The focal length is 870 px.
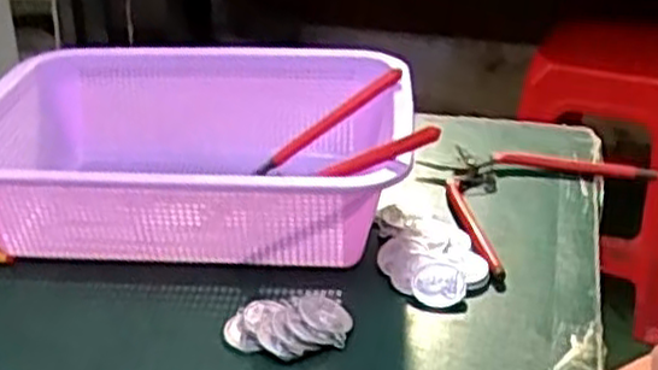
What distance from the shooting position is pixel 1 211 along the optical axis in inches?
18.78

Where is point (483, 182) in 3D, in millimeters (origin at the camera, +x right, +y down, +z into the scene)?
(102, -2, 581)

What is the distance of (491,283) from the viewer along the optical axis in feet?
1.583

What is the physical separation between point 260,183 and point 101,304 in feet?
0.388

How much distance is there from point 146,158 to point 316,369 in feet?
0.819

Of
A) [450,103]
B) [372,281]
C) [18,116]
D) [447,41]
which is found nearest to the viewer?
[372,281]

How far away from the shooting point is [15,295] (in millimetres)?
478

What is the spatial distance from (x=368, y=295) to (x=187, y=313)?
0.098m

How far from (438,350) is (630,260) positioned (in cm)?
124.2

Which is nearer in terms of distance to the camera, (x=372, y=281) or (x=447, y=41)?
(x=372, y=281)

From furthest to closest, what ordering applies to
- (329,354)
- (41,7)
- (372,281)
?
1. (41,7)
2. (372,281)
3. (329,354)

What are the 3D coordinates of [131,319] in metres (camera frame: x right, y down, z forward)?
(-0.105, 0.072, 0.462)

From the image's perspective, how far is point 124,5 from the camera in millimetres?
1852

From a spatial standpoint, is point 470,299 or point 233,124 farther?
point 233,124

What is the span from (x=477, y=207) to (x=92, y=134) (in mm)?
267

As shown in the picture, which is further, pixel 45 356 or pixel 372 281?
pixel 372 281

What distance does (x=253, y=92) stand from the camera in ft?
1.980

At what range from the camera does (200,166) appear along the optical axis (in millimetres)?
628

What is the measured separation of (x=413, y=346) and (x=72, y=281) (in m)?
0.197

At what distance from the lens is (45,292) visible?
481mm

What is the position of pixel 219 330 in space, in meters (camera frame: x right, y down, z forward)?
(-0.057, 0.076, 0.452)

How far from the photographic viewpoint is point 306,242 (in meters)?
0.477

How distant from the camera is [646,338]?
168.7 cm
